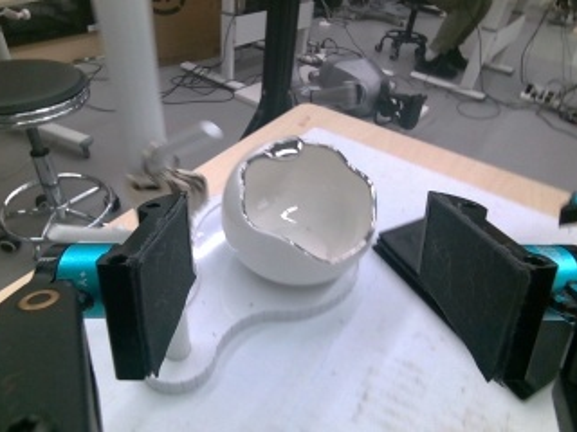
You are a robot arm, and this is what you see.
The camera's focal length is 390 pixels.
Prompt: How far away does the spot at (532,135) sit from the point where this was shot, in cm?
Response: around 221.2 centimetres

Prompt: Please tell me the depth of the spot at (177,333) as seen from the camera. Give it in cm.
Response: around 26.8 centimetres

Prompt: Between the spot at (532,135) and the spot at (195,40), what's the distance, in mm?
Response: around 2048 millimetres

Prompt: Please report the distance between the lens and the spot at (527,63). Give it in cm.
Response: around 315.7 centimetres

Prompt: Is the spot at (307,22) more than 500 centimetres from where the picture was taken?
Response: no

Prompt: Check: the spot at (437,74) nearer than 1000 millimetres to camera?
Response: no

